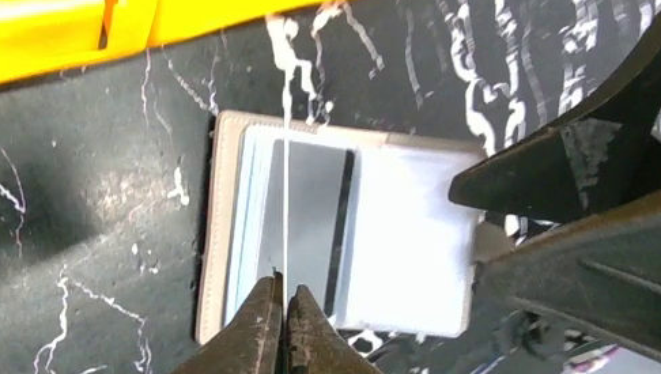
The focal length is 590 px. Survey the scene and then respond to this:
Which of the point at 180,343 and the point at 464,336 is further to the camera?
the point at 464,336

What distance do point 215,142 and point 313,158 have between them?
0.048 m

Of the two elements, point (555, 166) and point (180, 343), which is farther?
point (555, 166)

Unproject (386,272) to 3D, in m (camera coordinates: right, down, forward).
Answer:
(0.029, 0.045, 0.306)

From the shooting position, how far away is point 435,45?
0.350 m

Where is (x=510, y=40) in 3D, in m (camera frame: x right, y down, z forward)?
(0.119, -0.097, 0.403)

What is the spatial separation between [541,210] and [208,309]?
0.161 metres

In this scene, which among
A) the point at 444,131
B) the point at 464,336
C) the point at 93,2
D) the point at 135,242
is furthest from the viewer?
the point at 464,336

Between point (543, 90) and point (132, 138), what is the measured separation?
1.040ft

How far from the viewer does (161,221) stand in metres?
0.241

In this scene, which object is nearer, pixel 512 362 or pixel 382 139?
pixel 382 139

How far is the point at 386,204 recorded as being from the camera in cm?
30.3

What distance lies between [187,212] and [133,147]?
0.121ft

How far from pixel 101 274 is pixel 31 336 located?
34 millimetres

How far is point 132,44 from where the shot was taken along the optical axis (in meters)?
0.190

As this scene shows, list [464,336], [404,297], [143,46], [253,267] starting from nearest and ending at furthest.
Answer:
[143,46] → [253,267] → [404,297] → [464,336]

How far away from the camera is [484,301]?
41.7 cm

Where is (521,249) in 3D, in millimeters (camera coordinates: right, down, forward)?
(64, 21, 202)

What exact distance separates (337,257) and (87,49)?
16.0 centimetres

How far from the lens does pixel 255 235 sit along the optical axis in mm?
260

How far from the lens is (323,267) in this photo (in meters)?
0.289

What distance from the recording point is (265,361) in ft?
0.295

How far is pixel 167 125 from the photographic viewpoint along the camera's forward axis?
0.239 metres
